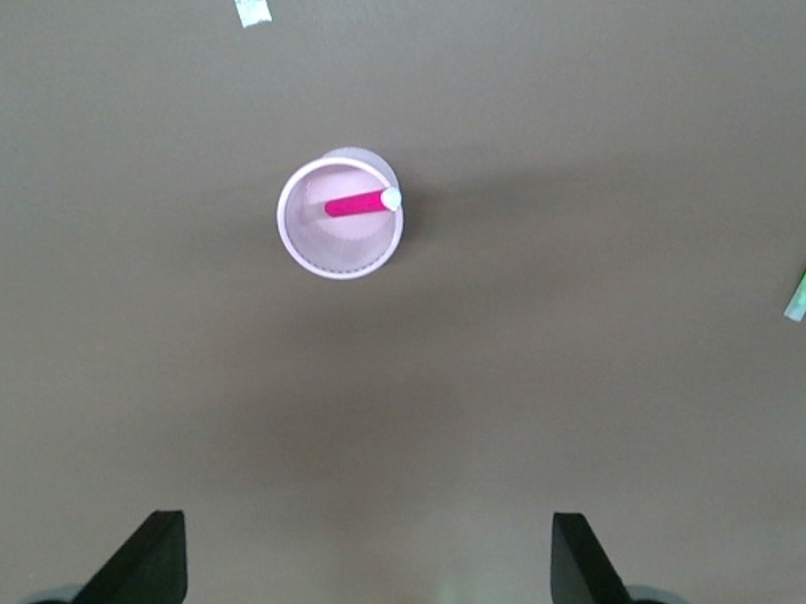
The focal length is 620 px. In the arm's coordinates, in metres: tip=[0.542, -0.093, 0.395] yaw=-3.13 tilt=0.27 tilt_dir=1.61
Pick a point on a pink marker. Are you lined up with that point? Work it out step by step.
Pink marker: pixel (386, 198)
Going straight down, the gripper lands at: (392, 227)
Offset right in the image ≈ -0.004 m
Offset up in the image ≈ 0.025 m
Image right, in the arm's axes = (cos(yaw), sin(yaw)) = (cos(-3.13), sin(-3.13)) = (-1.000, -0.012)
Image up, in the arm's axes = (-sin(yaw), cos(yaw)) = (0.012, -1.000)
Move = offset right · image right + offset up · image up = -0.004 · (-1.000, -0.012) + 0.025 · (0.012, -1.000) = (0.004, -0.025) m
Goal = tip + move = (0.542, -0.093) + (0.004, -0.025) = (0.546, -0.118) m
Length of the move = √(0.004² + (-0.025)²) = 0.025 m
Lined up (within 0.02 m)? 0.025 ≥ 0.02, so no
